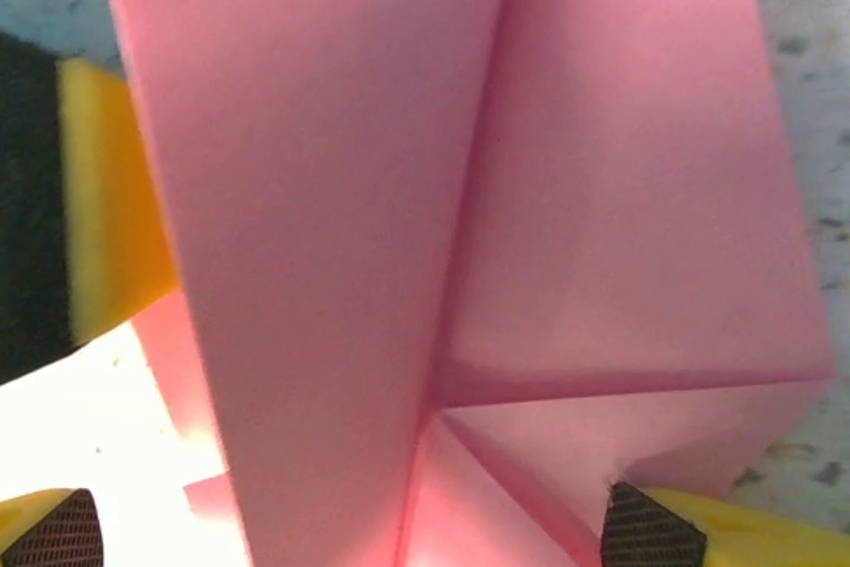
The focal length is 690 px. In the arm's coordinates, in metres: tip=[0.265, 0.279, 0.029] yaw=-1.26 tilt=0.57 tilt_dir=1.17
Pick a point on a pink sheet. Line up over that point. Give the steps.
Pink sheet: at (579, 200)
Where the gripper would land: (392, 484)
Gap right in the image ≈ 0.026 m
Gap up in the image ≈ 0.043 m
Image right, in the arm's axes = (cos(yaw), sin(yaw)) = (cos(-1.26), sin(-1.26)) = (0.306, -0.952)
Image up, in the arm's axes = (-sin(yaw), cos(yaw)) = (0.952, 0.306)
Move = gap right × image right + gap up × image up = 0.026 × (0.306, -0.952) + 0.043 × (0.952, 0.306) = (0.049, -0.012) m
New position = tip + move = (0.265, 0.279) + (0.049, -0.012) = (0.314, 0.267) m
Distance to move = √(0.049² + (-0.012)²) = 0.050 m
Lined up to begin with (within 0.02 m)? 0.050 ≥ 0.02, so no
